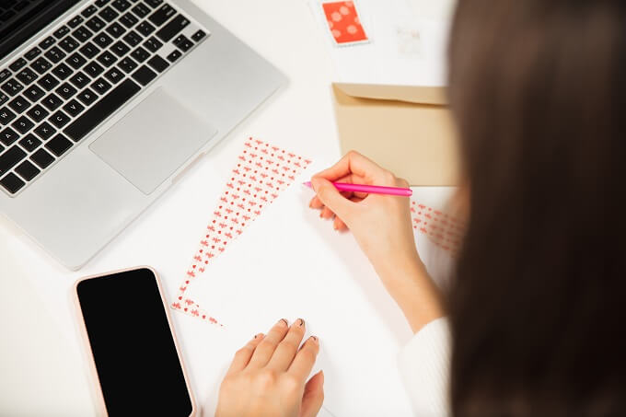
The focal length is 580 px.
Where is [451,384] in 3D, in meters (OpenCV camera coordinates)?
(0.10, 0.12, 0.42)

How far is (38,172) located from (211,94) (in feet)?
0.69

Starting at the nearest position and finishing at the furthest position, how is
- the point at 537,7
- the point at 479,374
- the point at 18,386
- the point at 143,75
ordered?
the point at 537,7
the point at 479,374
the point at 18,386
the point at 143,75

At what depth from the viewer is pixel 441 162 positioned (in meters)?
0.70

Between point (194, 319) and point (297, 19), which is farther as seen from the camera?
point (297, 19)

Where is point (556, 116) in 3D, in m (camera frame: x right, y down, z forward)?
(0.12, -0.05, 0.30)

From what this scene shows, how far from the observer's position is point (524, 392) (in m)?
0.38

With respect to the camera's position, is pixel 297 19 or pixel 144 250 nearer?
pixel 144 250

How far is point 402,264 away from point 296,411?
186 millimetres

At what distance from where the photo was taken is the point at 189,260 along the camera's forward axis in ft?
2.06

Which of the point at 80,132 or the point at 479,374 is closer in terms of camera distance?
the point at 479,374

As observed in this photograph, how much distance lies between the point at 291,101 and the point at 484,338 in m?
0.44

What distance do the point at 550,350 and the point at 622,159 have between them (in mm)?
126

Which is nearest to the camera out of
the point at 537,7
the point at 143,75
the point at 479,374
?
the point at 537,7

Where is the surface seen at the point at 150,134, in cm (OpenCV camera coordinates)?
(-19, -8, 67)

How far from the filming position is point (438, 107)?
0.73m

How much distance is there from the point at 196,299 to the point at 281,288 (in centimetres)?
9

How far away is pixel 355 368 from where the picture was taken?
59cm

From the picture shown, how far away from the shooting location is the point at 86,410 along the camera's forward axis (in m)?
0.56

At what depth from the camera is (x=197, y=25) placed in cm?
72

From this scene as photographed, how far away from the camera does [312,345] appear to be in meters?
0.59

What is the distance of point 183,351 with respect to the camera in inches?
23.2

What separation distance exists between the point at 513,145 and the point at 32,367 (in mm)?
502
